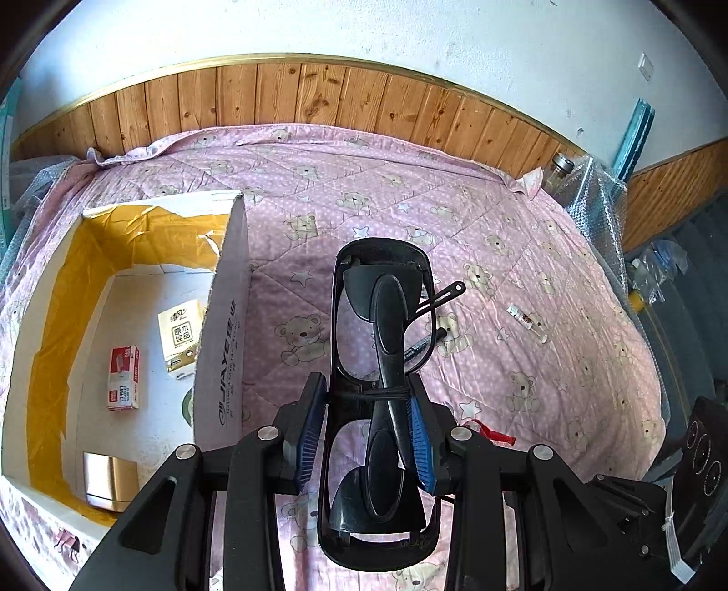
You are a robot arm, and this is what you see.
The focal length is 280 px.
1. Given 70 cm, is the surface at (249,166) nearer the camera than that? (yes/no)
Yes
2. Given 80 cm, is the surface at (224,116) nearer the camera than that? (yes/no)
Yes
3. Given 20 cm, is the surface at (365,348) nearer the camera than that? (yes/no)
Yes
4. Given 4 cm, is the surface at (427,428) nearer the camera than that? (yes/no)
No
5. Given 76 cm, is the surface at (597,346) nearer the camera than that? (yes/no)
Yes
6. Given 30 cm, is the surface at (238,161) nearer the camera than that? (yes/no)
No
